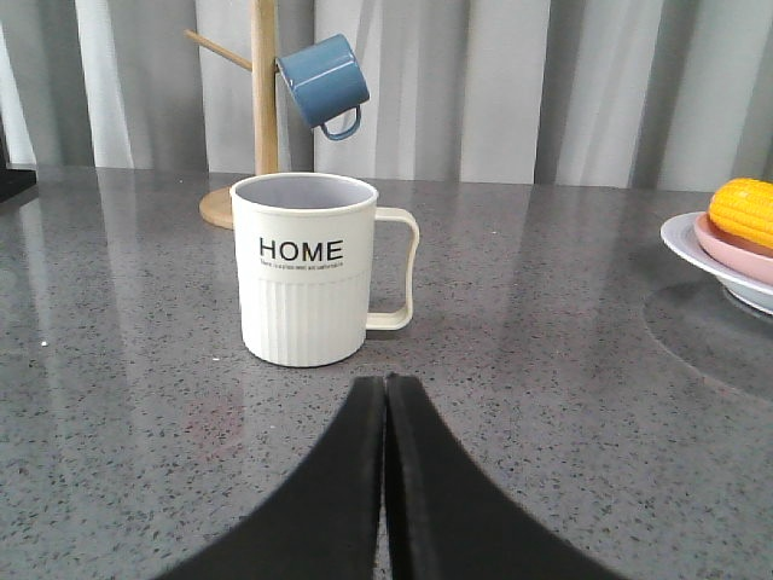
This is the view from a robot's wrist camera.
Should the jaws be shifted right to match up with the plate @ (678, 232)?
Yes.

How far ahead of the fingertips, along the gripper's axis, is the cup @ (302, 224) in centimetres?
19.4 centimetres.

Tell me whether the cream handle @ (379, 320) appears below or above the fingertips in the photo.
Above.

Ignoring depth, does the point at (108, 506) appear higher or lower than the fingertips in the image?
Lower.

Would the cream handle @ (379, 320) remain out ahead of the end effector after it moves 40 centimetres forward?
No.

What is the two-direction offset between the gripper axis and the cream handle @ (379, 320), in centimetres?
Left: 0.4 centimetres, down: 8.4 centimetres.

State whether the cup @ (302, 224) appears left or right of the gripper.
Left.

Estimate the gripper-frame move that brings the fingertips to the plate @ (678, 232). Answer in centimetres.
Right: 24.0 centimetres, down: 6.6 centimetres, forward: 36.8 centimetres.

